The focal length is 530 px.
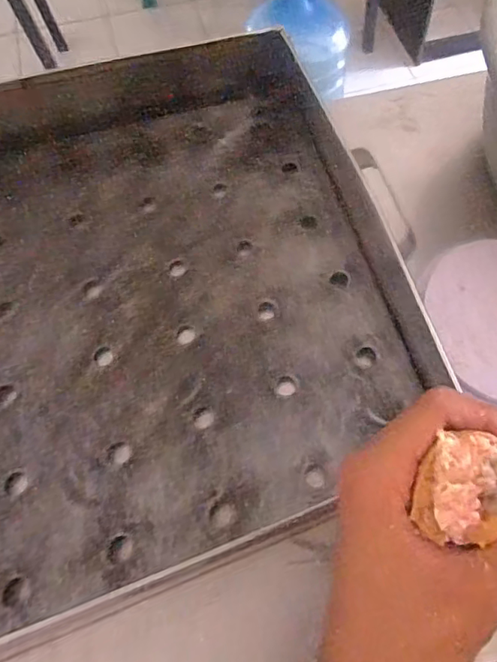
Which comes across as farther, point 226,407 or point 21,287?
point 21,287

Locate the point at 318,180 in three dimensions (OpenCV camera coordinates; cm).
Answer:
(6.9, -14.6, 48.2)

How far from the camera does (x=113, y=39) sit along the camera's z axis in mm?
1731

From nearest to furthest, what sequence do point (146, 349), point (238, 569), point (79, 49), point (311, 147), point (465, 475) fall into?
point (465, 475), point (238, 569), point (146, 349), point (311, 147), point (79, 49)

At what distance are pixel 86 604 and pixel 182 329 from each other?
7.31 inches

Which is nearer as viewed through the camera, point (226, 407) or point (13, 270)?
point (226, 407)

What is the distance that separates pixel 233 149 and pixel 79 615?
0.379 metres

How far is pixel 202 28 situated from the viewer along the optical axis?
1.762 meters

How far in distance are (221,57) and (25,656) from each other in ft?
1.624

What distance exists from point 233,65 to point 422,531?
0.459m

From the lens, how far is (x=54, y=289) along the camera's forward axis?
0.476 m

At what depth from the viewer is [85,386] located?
1.451ft

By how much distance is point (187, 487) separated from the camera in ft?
1.316

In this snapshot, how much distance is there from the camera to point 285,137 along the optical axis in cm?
50.3

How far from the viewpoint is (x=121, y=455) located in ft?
1.375

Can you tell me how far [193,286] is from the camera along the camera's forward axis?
0.467 meters

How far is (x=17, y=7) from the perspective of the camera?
1224mm

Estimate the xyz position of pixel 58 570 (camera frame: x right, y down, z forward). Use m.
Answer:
(-0.113, 0.143, 0.394)

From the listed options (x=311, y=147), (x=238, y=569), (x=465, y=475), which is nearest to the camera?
(x=465, y=475)

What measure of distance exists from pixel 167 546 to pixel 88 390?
128mm

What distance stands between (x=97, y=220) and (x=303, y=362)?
0.235 m

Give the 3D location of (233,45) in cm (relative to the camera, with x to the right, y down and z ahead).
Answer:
(-1.5, -29.4, 50.2)

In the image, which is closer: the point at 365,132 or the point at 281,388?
the point at 281,388
